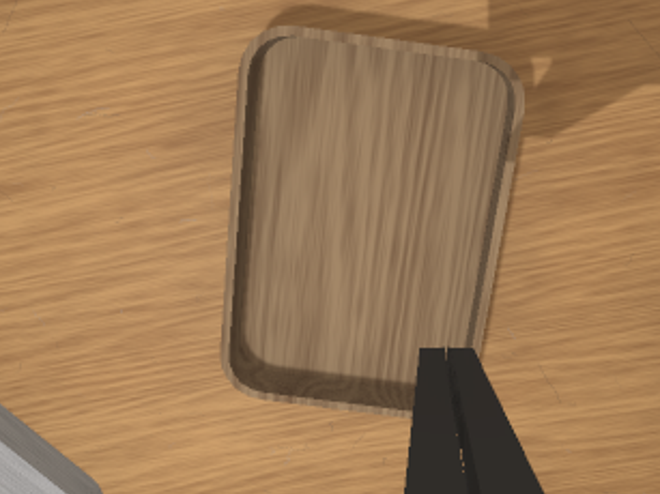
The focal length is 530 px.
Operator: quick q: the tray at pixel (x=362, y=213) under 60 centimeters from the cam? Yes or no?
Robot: Yes
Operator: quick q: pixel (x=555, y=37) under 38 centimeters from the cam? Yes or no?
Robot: Yes
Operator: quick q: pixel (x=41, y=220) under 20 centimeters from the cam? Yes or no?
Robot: No
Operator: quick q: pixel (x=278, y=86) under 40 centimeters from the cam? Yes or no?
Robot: Yes
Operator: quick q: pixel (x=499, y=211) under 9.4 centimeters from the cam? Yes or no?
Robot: No
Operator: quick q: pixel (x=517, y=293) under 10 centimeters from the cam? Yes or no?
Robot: No
